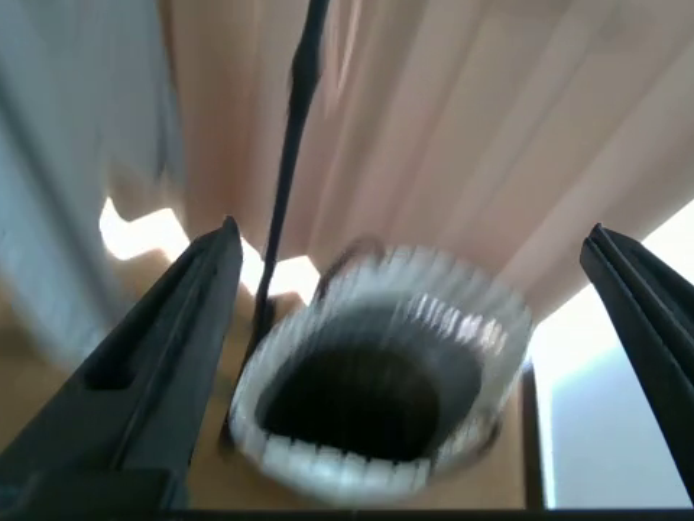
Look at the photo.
distance from camera to the spot at (x=100, y=87) in millimeters? Roughly is fine. Don't use digits. Answer: Six hundred twenty millimetres.
Depth reading at the spot at (x=279, y=26) in millimeters? Roughly is fine. Don't use digits. Answer: Seven hundred fifty-seven millimetres.
How far does the spot at (x=347, y=106) lie from the point of view of this shot in millimeters? Roughly is fine. Don't use digits. Answer: Eight hundred seventy-two millimetres.
Quick one: depth of the spot at (x=477, y=214) in millimeters? Roughly is fine. Don't use digits. Answer: One thousand sixty-six millimetres.
How far away does the spot at (x=525, y=39) sit from the point where this was shot in millimeters? Roughly is fine. Don't use digits. Answer: Seven hundred twenty-five millimetres.
Find the distance between the spot at (x=379, y=185) and the camera. Report lengths in millimeters. Roughly is fine. Don't use digits. Answer: One thousand thirty-three millimetres.
distance camera the spot at (x=613, y=201)
Report lengths in millimeters. Roughly is fine. Don't use digits. Answer: Nine hundred six millimetres.
